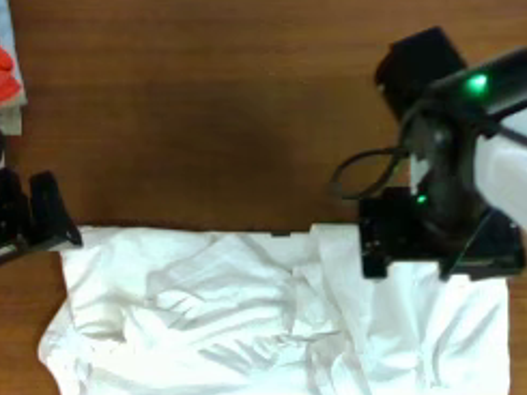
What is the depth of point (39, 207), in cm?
77.3
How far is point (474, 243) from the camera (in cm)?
74.7
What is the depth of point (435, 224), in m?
0.72
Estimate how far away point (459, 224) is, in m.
0.71
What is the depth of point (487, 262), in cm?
75.8
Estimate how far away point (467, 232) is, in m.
0.72
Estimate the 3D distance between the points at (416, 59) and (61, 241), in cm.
30.8
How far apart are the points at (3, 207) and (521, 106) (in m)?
0.41
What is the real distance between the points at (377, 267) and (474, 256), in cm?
7.6
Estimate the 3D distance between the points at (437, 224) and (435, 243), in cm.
2.6
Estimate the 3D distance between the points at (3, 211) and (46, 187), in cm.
4.2
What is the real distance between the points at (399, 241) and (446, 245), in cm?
3.7
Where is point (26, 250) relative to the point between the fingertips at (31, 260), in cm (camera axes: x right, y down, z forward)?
2.3, -0.8, -9.4
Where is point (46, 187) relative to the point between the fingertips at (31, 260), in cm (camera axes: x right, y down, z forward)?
3.2, -5.8, -7.2
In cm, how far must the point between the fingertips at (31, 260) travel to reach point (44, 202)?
10.1
